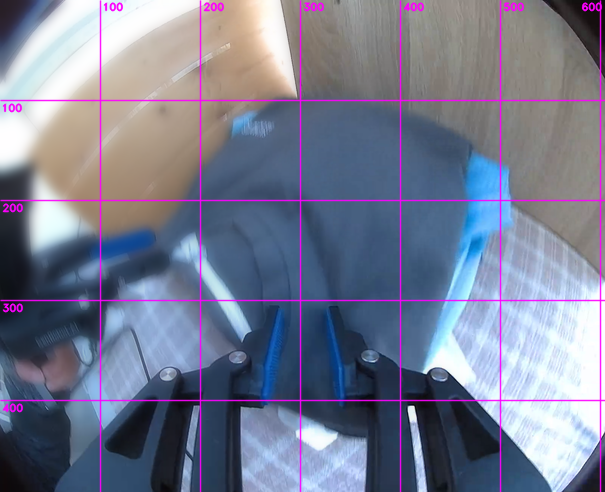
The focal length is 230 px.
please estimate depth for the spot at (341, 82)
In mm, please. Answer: roughly 274 mm
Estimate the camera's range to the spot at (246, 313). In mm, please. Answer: roughly 145 mm
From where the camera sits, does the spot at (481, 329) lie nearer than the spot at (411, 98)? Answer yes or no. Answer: yes
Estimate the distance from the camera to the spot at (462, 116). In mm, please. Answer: roughly 196 mm
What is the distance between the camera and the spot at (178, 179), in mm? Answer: roughly 291 mm
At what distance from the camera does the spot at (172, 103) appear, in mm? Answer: roughly 234 mm
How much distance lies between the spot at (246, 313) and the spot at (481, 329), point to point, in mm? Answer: roughly 231 mm
